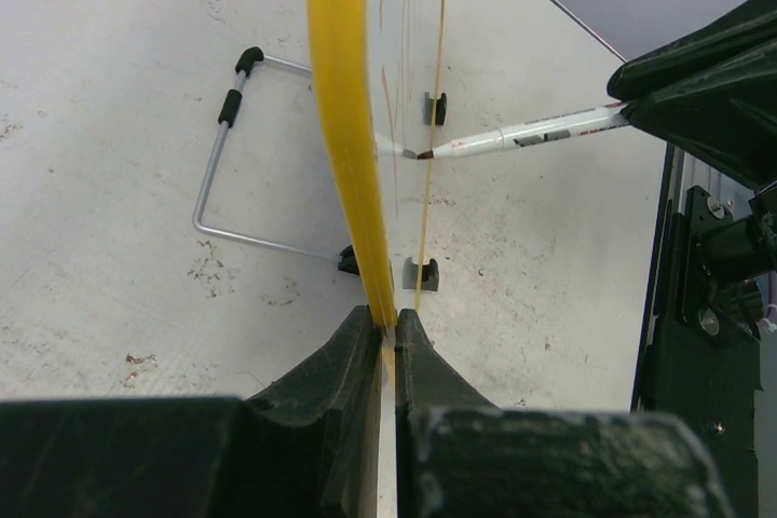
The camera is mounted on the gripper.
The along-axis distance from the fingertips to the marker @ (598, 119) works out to 0.09 m.
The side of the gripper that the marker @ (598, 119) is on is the right.
